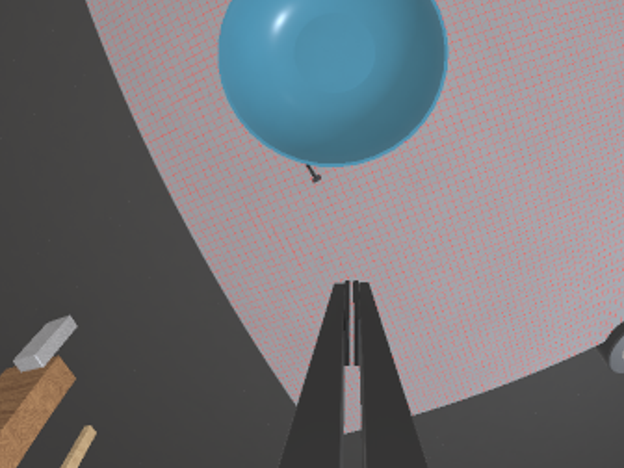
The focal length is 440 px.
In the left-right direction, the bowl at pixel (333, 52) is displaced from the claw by 16 mm left.
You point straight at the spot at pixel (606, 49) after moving 269 mm right and 92 mm up.
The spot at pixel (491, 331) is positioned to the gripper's right.
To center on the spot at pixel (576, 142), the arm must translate right.
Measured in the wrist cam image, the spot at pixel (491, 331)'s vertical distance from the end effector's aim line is 247 mm down.
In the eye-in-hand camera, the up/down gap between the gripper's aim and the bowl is 72 mm up.
